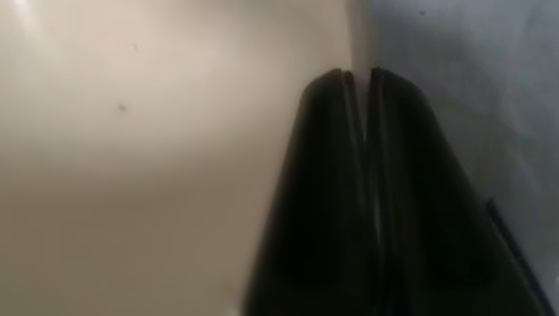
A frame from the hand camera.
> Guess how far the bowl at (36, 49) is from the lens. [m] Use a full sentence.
Relative to the camera, the bowl at (36, 49) sits at a depth of 0.191 meters.
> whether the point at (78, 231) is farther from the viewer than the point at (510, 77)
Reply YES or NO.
NO
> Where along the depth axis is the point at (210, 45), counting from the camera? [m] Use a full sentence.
Relative to the camera, the point at (210, 45) sits at a depth of 0.183 meters.
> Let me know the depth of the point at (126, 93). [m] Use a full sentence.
From where the picture was taken, the point at (126, 93) is about 0.193 meters away.
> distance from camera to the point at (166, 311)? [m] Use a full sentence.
The image puts the point at (166, 311) at a depth of 0.157 meters.
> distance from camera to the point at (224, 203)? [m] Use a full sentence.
The distance from the camera to the point at (224, 203) is 0.172 meters.
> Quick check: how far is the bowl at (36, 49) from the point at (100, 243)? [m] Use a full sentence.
The distance from the bowl at (36, 49) to the point at (100, 243) is 0.060 meters.
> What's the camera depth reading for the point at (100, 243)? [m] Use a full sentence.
Along the camera's viewing axis, the point at (100, 243) is 0.177 meters out.
